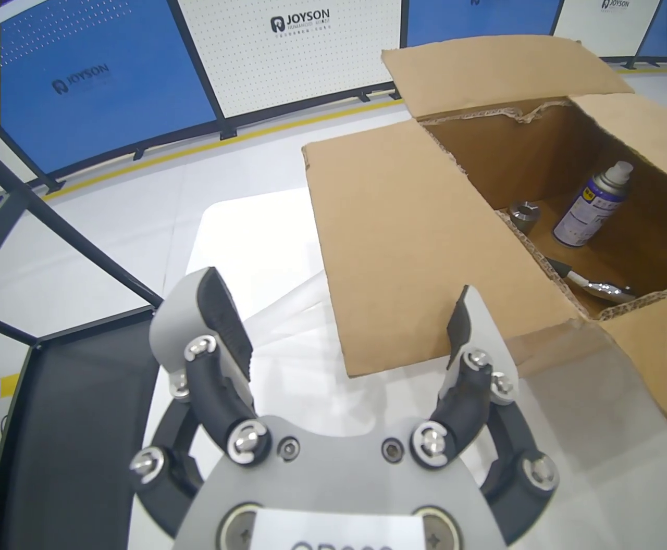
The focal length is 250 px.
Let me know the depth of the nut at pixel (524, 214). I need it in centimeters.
28.6 cm

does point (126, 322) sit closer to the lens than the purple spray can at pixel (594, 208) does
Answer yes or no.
No

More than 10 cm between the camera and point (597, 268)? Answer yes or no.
Yes

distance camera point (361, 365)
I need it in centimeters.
12.2 cm

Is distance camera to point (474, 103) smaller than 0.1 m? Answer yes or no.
No

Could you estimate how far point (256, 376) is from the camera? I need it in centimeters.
27.5 cm

